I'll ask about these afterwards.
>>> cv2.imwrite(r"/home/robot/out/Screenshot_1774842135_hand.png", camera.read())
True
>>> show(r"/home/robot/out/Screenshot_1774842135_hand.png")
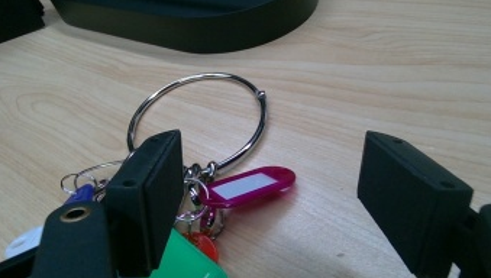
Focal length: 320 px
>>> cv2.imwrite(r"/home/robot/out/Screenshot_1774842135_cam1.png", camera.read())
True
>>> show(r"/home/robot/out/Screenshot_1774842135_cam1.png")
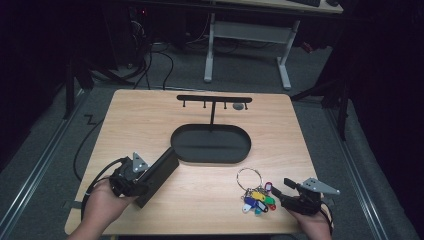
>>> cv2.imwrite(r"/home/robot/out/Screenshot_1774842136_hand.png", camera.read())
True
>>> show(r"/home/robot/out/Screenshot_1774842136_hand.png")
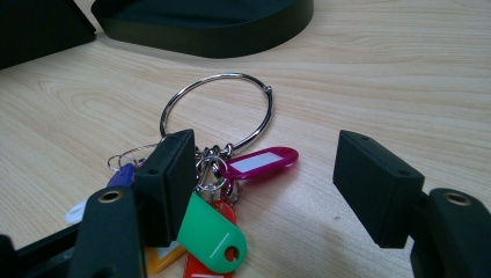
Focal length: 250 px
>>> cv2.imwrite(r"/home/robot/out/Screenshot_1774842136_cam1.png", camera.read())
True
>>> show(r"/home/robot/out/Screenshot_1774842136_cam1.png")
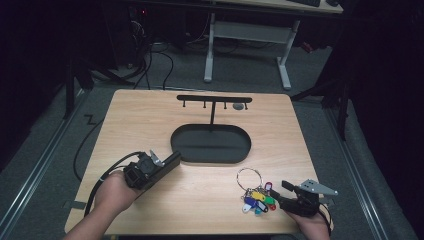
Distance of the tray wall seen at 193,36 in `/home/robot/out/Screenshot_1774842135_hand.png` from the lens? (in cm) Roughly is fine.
Somewhere near 23 centimeters.

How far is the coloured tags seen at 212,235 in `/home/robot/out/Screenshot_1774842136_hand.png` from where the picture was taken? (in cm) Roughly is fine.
11 centimeters.

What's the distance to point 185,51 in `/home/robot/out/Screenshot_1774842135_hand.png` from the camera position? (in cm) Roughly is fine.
The camera is 24 centimeters from point 185,51 in `/home/robot/out/Screenshot_1774842135_hand.png`.

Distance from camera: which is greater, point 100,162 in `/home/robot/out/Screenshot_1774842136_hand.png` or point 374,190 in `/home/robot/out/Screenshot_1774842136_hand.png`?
Point 100,162 in `/home/robot/out/Screenshot_1774842136_hand.png` is more distant.

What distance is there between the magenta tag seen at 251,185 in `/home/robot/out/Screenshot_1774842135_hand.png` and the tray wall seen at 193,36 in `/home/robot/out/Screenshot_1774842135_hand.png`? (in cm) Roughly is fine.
About 14 centimeters.

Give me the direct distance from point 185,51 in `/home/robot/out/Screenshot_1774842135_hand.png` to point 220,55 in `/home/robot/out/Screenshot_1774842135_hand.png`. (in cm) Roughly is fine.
It's about 3 centimeters.

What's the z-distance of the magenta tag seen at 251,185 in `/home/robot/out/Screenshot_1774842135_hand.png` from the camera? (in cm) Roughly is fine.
14 centimeters, roughly.

